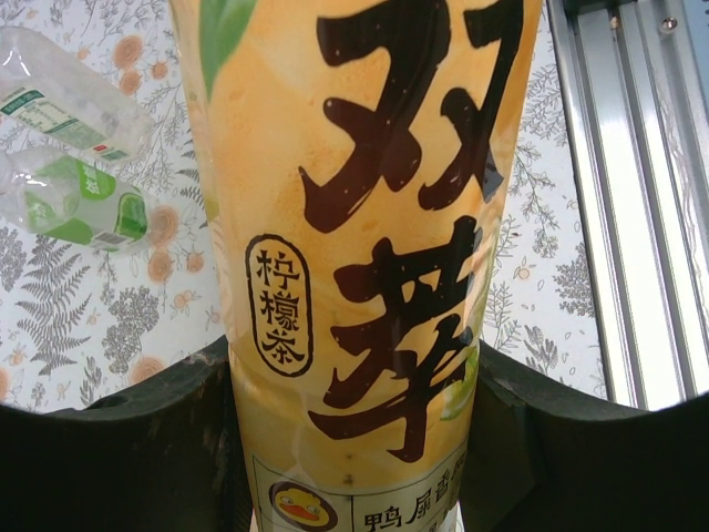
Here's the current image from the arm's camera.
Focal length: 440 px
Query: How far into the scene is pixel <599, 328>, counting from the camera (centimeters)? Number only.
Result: 30.5
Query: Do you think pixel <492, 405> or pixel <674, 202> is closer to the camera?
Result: pixel <492, 405>
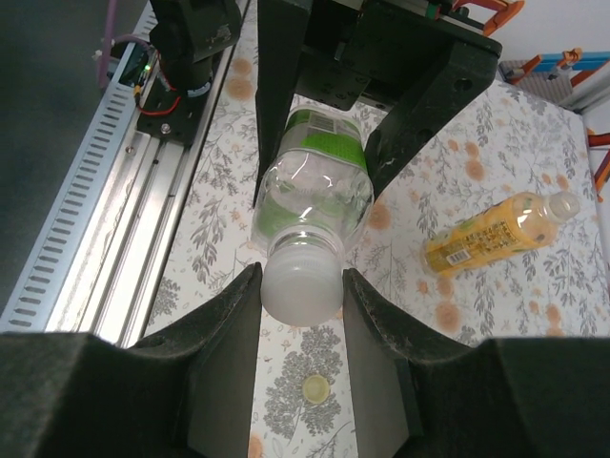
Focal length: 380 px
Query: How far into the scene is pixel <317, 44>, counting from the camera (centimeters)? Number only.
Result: 18.9
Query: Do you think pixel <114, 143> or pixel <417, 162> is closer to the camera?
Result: pixel <114, 143>
